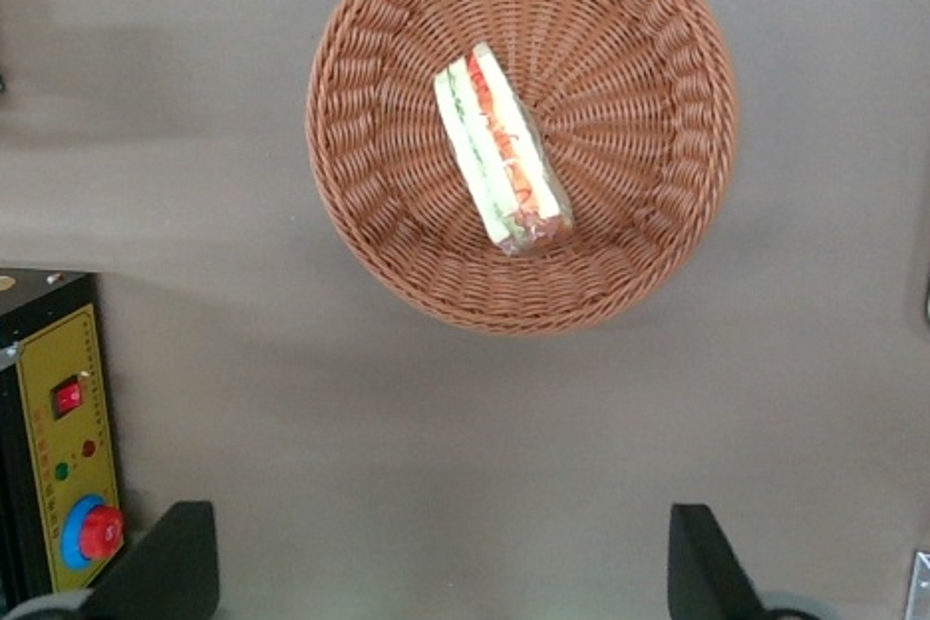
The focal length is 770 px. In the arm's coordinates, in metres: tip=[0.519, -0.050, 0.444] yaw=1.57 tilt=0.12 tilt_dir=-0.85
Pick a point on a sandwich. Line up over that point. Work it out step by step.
Sandwich: at (501, 154)
Where the gripper would land: (528, 230)
Offset right in the picture ≈ -0.018 m
Offset up in the picture ≈ 0.043 m
Picture right, in the arm's axes = (cos(yaw), sin(yaw)) = (cos(1.57), sin(1.57)) = (0.001, 1.000)
Picture up, in the arm's axes = (-sin(yaw), cos(yaw)) = (-1.000, 0.001)
Move = offset right × picture right + offset up × picture up = -0.018 × (0.001, 1.000) + 0.043 × (-1.000, 0.001) = (-0.043, -0.018) m
Goal = tip + move = (0.519, -0.050) + (-0.043, -0.018) = (0.476, -0.068) m
Length of the move = √((-0.043)² + (-0.018)²) = 0.047 m
Lined up already (within 0.02 m)? 0.047 ≥ 0.02, so no
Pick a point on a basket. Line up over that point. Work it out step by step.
Basket: at (662, 209)
Where the gripper would land: (528, 230)
Offset right in the picture ≈ 0.092 m
Offset up in the picture ≈ -0.004 m
Picture right, in the arm's axes = (cos(yaw), sin(yaw)) = (cos(1.57), sin(1.57)) = (0.001, 1.000)
Picture up, in the arm's axes = (-sin(yaw), cos(yaw)) = (-1.000, 0.001)
Move = offset right × picture right + offset up × picture up = 0.092 × (0.001, 1.000) + (-0.004) × (-1.000, 0.001) = (0.004, 0.092) m
Goal = tip + move = (0.519, -0.050) + (0.004, 0.092) = (0.523, 0.042) m
Length of the move = √(0.004² + 0.092²) = 0.092 m
Lined up already (within 0.02 m)? 0.092 ≥ 0.02, so no
